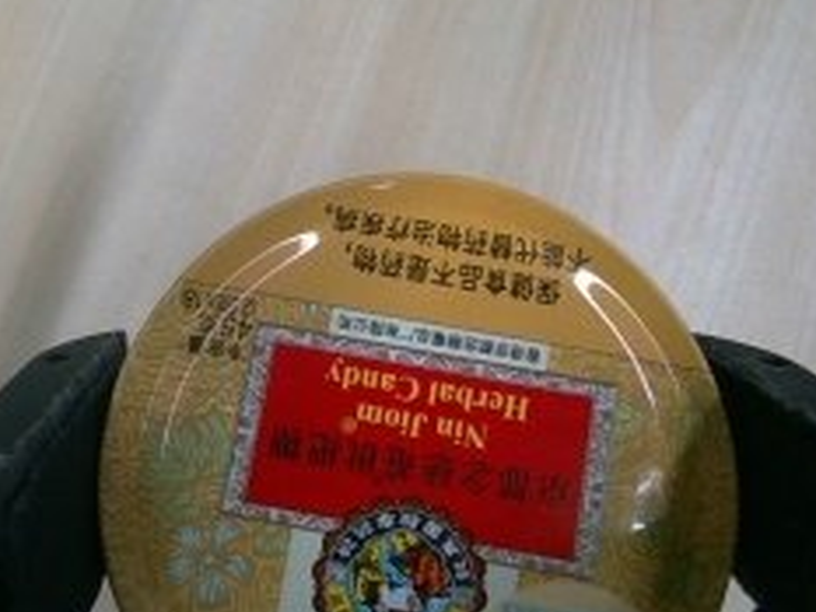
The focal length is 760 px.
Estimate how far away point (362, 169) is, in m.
0.171
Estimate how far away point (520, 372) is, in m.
0.081
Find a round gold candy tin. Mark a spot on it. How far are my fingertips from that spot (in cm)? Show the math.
Where the fingertips would meet: pixel (401, 383), depth ≈ 11.4 cm
Round gold candy tin: pixel (415, 491), depth ≈ 7.9 cm
Forward = object depth - fingertip depth = 7.9 - 11.4 = -3.5 cm
Right of the fingertips ≈ -0.1 cm
Down from the fingertips ≈ 0.9 cm
Total distance = sqrt(forward^2 + right^2 + down^2) = sqrt((-3.5)^2 + (-0.1)^2 + 0.9^2) = 3.6 cm
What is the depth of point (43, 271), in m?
0.164
